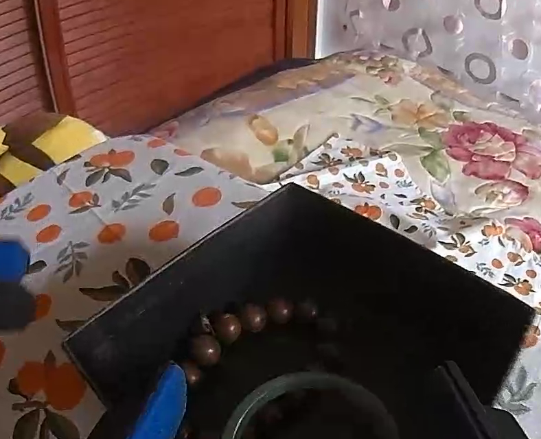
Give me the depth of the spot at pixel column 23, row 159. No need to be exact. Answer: 50 cm
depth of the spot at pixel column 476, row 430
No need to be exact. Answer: 7 cm
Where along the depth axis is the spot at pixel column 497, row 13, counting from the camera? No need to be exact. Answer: 150 cm
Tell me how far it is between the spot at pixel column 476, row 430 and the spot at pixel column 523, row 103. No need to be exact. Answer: 199 cm
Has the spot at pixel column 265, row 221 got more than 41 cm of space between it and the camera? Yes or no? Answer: no
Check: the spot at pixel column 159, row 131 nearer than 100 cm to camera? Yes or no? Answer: yes
